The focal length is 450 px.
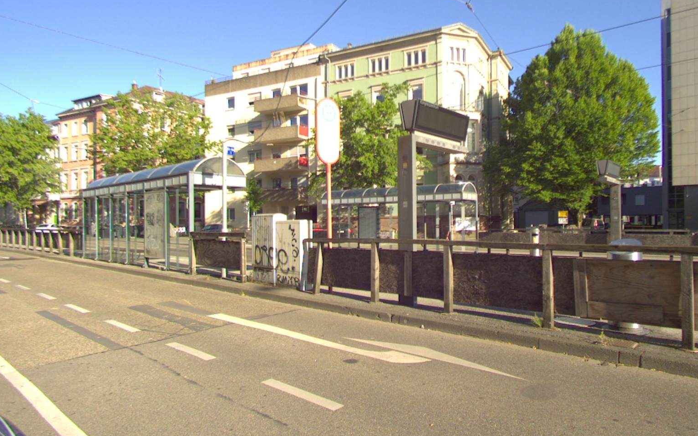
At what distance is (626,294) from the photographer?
15.8ft

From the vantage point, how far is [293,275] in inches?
350

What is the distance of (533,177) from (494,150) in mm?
3540

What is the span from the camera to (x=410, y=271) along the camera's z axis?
6962 millimetres

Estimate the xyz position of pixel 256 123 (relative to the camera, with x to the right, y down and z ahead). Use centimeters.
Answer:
(-903, -901, 4514)

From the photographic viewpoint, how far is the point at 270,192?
4205cm

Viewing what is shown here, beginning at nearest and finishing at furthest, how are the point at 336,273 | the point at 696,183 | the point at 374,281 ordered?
the point at 374,281
the point at 336,273
the point at 696,183

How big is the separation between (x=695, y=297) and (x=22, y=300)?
10996mm

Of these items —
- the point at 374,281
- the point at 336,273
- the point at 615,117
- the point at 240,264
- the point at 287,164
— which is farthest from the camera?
the point at 287,164

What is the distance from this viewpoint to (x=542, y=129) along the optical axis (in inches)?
1205

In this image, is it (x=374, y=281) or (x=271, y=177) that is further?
(x=271, y=177)

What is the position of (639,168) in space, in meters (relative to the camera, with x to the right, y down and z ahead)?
(20.29, -3.36, 30.49)

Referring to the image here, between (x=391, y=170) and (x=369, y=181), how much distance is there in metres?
3.13

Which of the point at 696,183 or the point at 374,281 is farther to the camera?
the point at 696,183

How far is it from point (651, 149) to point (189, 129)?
43.1 metres

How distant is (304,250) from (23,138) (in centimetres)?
6014

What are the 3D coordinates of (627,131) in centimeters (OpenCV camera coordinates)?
(1815, -549, 2850)

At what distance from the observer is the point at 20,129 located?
58912 millimetres

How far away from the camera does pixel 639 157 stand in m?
30.6

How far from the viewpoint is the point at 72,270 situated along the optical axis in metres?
14.9

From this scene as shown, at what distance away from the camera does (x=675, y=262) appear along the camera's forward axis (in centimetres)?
450

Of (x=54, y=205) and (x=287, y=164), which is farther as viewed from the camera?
(x=54, y=205)

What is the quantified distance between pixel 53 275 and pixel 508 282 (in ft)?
43.2
